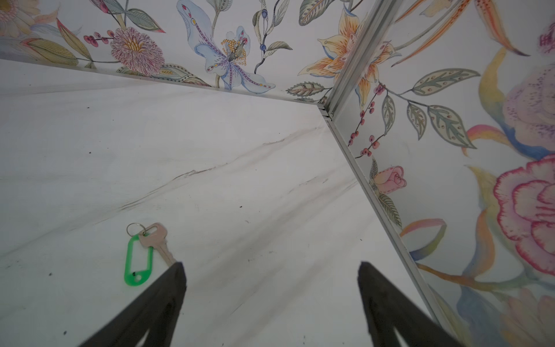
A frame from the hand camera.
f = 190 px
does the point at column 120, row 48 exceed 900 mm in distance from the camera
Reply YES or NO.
NO

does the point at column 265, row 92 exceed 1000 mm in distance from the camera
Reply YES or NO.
NO

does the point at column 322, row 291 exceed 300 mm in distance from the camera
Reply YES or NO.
NO

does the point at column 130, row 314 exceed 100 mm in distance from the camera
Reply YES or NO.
NO

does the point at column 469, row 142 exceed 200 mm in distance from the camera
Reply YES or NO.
YES

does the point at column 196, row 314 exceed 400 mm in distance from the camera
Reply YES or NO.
NO

